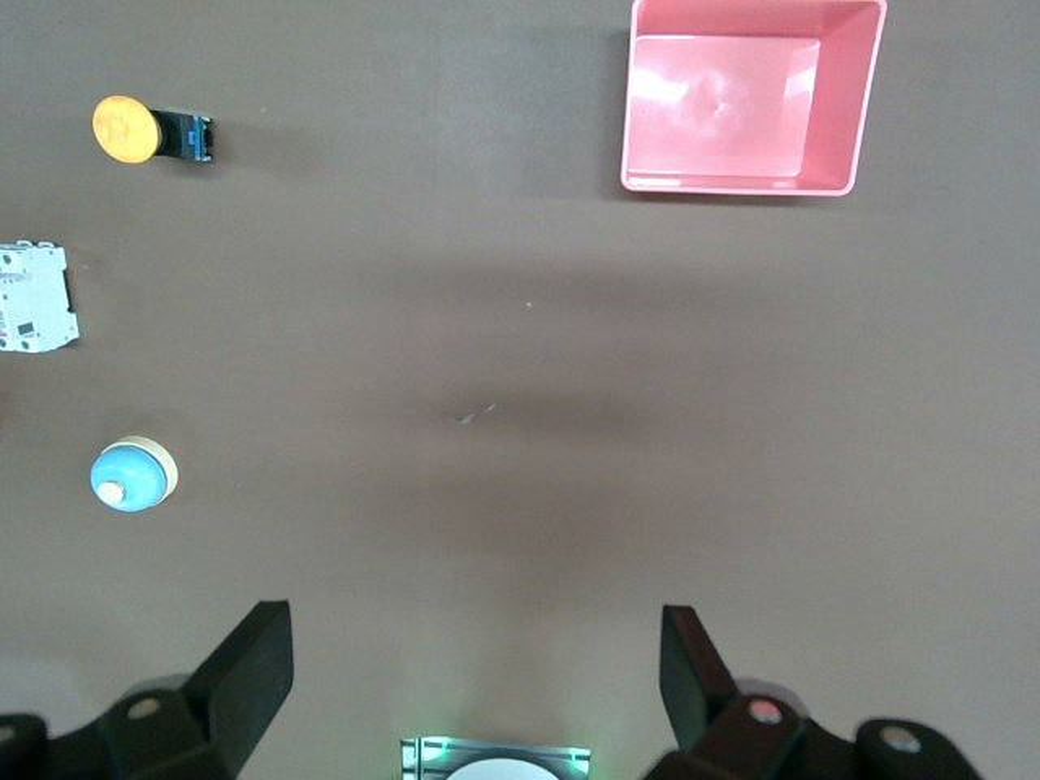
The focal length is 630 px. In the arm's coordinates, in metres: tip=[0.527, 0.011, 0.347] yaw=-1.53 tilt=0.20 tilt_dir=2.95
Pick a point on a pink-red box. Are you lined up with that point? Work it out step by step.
Pink-red box: at (748, 96)
Going straight down, the gripper lands at: (526, 330)
Offset right in the picture ≈ 0.156 m
Offset up in the picture ≈ 0.167 m
Picture right, in the arm's axes = (cos(yaw), sin(yaw)) = (cos(-1.53), sin(-1.53)) = (0.041, -0.999)
Picture up, in the arm's axes = (-sin(yaw), cos(yaw)) = (0.999, 0.041)
Move = offset right × picture right + offset up × picture up = 0.156 × (0.041, -0.999) + 0.167 × (0.999, 0.041) = (0.173, -0.149) m
Goal = tip + move = (0.527, 0.011) + (0.173, -0.149) = (0.700, -0.138) m
Distance to move = √(0.173² + (-0.149)²) = 0.228 m
Lined up (within 0.02 m)? 0.228 ≥ 0.02, so no
